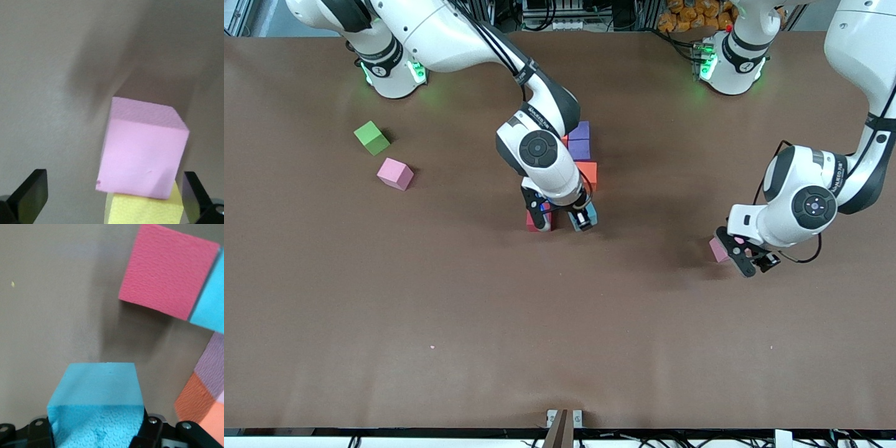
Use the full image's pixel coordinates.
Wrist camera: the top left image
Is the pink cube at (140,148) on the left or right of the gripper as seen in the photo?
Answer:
Right.
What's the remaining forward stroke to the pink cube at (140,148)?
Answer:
0.4 inches.
